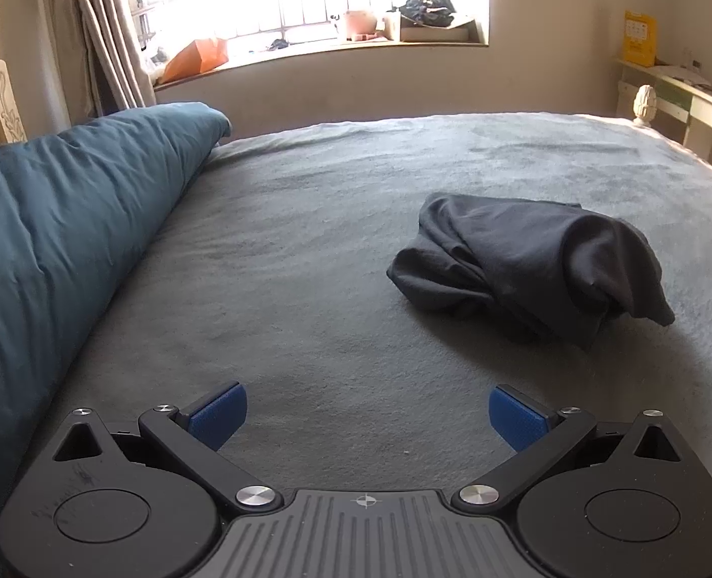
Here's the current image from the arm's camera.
The nearer to the camera, of the spot at pixel (360, 74) and the teal duvet at pixel (49, 249), is the teal duvet at pixel (49, 249).
The camera is separated from the grey bed cover at pixel (316, 249) by 44.4 cm.
Relative to the camera, the dark grey garment at pixel (533, 262) sits at a depth of 24.0 cm.
The estimated depth of the spot at pixel (658, 91) from the camera is 99.1 cm.
The estimated distance from the grey bed cover at pixel (316, 249) to the teal duvet at pixel (49, 249) is 31.5 cm.
Straight-line distance, the spot at pixel (305, 144) to the dark grey garment at pixel (533, 262): 59.9 cm.
